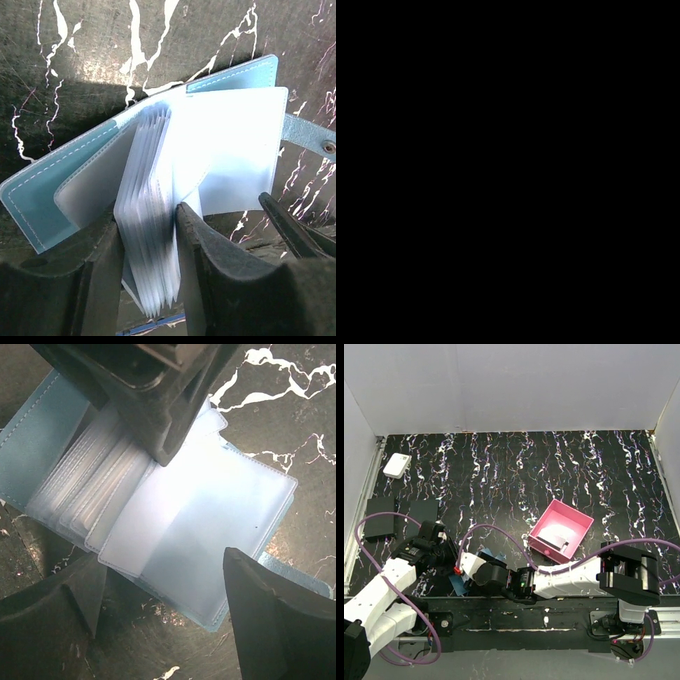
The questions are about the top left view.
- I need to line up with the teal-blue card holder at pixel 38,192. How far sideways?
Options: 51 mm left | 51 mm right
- 51 mm left
